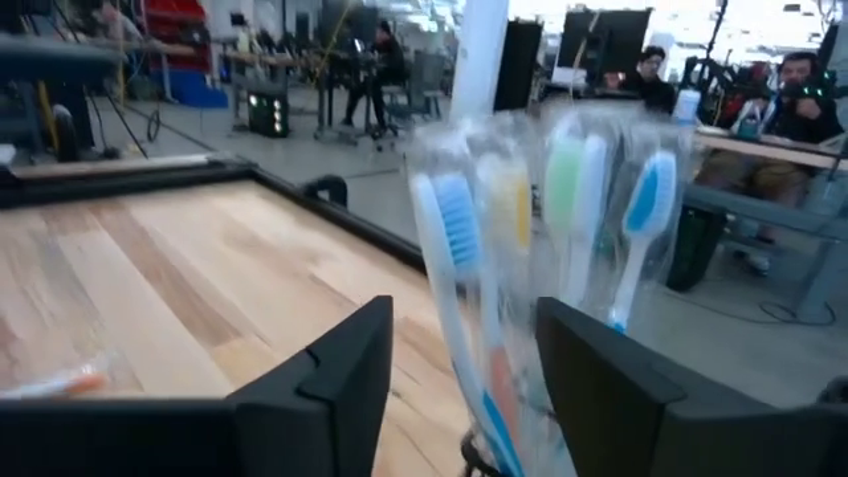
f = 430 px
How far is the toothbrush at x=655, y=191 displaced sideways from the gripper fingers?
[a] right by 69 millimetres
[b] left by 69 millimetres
a
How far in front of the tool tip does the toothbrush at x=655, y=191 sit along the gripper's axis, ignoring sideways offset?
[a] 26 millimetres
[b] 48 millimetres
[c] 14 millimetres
b
